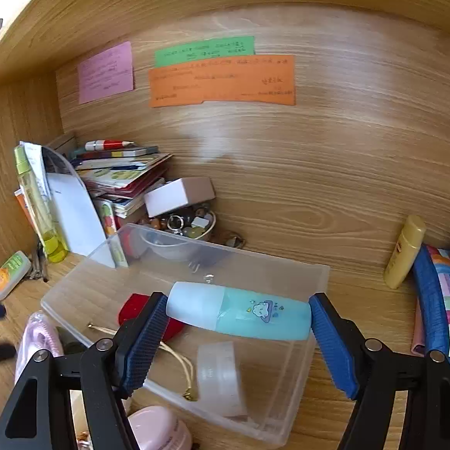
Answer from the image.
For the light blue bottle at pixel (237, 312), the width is 2.2 centimetres.
